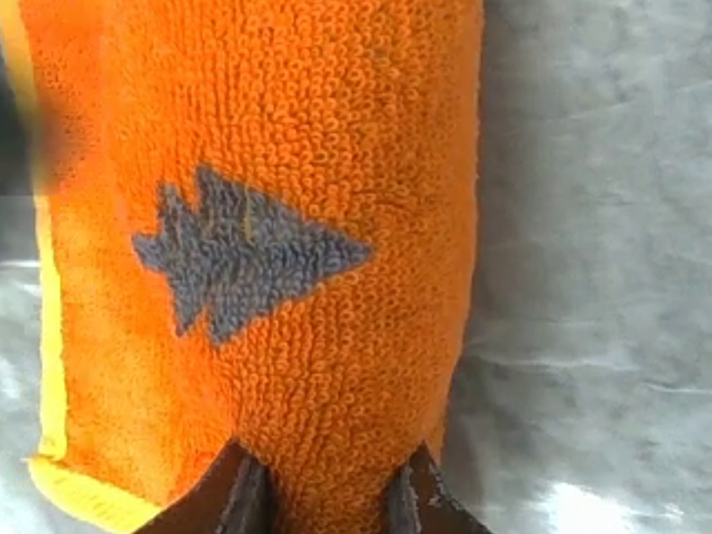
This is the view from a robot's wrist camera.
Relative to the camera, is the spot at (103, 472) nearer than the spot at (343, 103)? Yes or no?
no

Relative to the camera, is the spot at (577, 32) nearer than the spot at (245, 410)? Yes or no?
no

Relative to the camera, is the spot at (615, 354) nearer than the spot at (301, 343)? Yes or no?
no

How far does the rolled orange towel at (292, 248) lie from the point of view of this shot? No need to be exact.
12 cm

